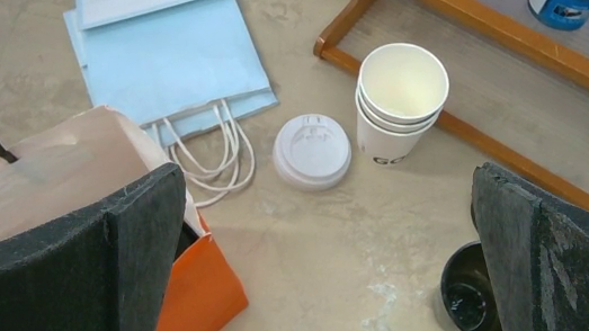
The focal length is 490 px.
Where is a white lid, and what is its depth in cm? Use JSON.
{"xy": [312, 145], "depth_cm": 56.0}
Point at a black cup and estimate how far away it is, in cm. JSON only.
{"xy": [465, 278], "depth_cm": 46.3}
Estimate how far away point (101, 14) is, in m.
0.650
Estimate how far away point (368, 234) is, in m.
0.544
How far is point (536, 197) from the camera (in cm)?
11.0
